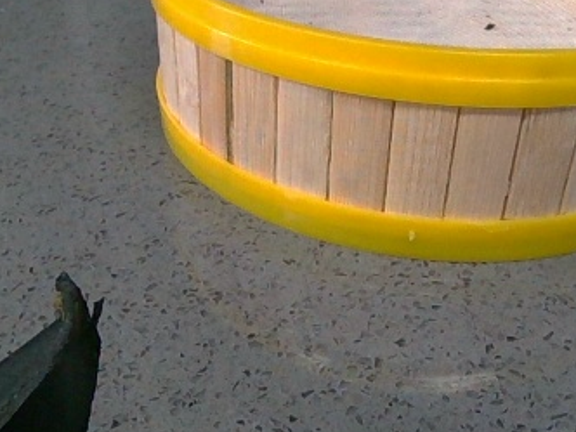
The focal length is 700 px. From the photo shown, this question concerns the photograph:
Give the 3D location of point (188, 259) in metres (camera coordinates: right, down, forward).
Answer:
(-0.030, 0.013, 0.210)

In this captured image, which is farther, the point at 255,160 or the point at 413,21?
the point at 413,21

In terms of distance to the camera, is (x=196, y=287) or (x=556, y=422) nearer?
(x=556, y=422)

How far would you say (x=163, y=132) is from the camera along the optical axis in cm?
27.4

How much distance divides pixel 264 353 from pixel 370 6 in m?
0.20

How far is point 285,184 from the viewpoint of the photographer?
8.41 inches

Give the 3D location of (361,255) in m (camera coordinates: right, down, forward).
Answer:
(0.023, 0.012, 0.213)

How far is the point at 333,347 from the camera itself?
0.595 feet

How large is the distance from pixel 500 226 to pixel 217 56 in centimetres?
9.8

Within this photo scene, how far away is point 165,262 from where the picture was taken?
0.21m

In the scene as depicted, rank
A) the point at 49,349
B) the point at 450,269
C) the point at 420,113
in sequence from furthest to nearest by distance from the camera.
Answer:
1. the point at 450,269
2. the point at 420,113
3. the point at 49,349

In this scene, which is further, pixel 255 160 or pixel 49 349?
pixel 255 160

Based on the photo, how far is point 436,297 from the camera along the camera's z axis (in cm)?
19.8

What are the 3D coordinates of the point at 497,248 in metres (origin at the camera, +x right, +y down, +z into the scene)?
(0.063, 0.010, 0.207)

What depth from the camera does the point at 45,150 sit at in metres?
0.26

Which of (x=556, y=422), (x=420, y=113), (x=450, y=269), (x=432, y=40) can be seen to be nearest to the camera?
(x=556, y=422)

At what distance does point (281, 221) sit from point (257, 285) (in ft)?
0.09

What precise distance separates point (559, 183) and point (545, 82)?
34 mm

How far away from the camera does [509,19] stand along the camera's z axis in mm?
310

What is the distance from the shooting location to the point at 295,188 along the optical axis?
0.697 ft

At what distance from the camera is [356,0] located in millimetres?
329

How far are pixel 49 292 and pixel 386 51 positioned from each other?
4.48 inches
